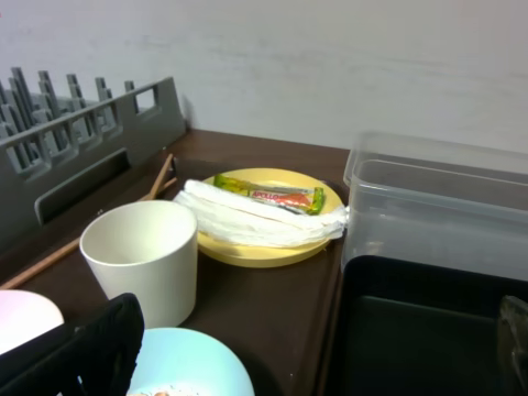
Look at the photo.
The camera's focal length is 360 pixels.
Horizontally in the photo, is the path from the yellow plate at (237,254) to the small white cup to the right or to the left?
Left
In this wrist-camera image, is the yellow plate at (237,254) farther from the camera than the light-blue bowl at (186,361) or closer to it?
Farther
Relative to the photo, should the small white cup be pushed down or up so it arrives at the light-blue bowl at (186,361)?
Down
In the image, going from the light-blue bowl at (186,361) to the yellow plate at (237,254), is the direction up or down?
Up
